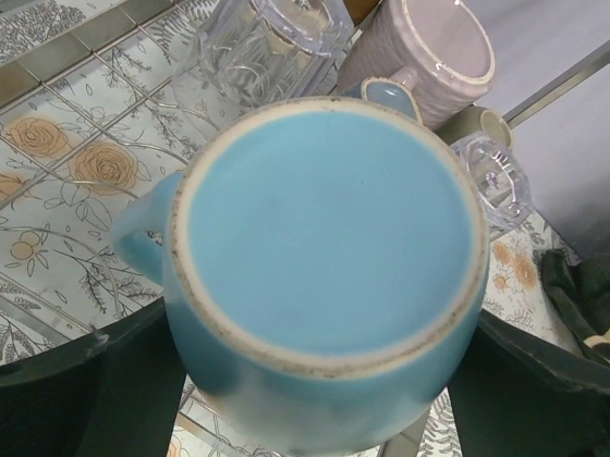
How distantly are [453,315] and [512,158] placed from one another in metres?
0.236

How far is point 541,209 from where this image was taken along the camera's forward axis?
0.563m

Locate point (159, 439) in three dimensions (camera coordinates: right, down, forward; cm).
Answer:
(-4.0, 5.8, 11.4)

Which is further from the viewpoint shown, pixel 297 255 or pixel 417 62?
pixel 417 62

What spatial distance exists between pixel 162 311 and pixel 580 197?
1.871ft

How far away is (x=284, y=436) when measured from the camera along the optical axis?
0.090 m

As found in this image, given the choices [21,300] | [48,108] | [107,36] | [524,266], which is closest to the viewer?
[21,300]

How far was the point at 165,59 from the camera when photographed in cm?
33.8

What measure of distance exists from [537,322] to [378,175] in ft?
1.511

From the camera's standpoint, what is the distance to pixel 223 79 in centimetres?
24.0

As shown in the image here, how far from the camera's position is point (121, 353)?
0.095m

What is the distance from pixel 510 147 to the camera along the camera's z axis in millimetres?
356

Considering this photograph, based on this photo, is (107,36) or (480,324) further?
(107,36)

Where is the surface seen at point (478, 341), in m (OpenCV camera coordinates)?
(0.044, 0.028, 0.103)

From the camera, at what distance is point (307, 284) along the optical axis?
0.070 meters

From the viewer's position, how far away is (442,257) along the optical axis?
0.072 meters

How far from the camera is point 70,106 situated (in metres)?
0.285

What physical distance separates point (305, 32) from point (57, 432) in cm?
20.4

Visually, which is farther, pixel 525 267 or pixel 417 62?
pixel 525 267

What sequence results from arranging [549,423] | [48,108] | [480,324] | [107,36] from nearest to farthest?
[549,423] → [480,324] → [107,36] → [48,108]

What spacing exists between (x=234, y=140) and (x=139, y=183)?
23.0 centimetres

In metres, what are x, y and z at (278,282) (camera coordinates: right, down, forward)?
(-0.004, 0.009, 0.070)

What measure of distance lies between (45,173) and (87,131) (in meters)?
0.041
